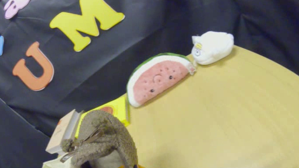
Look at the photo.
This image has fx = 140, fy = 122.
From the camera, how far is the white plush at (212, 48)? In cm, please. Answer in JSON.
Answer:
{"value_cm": 50.0}
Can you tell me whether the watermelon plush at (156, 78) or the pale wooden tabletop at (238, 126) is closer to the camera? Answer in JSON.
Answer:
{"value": "pale wooden tabletop"}
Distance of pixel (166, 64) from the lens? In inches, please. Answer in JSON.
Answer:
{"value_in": 20.8}
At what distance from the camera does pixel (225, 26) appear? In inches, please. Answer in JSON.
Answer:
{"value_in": 30.3}
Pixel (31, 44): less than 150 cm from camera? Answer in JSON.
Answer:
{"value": true}
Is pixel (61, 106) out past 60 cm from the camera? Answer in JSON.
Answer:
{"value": true}
